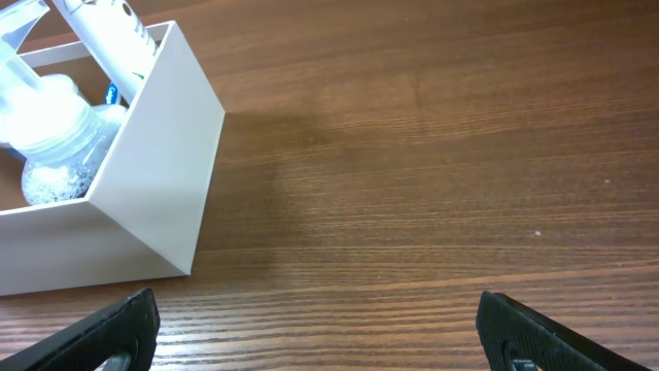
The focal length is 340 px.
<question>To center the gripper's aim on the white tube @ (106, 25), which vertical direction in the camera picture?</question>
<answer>up</answer>
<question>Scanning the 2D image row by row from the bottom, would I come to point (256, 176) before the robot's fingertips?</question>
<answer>no</answer>
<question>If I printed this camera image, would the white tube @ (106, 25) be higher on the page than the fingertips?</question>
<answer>yes</answer>
